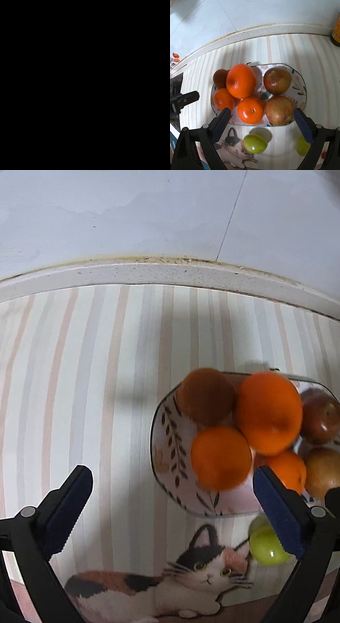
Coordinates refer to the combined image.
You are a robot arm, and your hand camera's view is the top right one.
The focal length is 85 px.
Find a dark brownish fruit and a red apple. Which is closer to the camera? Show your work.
Dark brownish fruit: pixel (220, 78), depth ≈ 20.8 cm
Red apple: pixel (277, 80), depth ≈ 17.1 cm
Comparison: 17.1 < 20.8
Closer: red apple
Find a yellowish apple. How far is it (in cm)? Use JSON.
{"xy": [279, 110], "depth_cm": 14.9}
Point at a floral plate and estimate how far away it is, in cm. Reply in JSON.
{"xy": [302, 80], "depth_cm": 19.4}
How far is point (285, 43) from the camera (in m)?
0.266
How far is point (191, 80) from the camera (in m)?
0.332
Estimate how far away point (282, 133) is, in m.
0.197
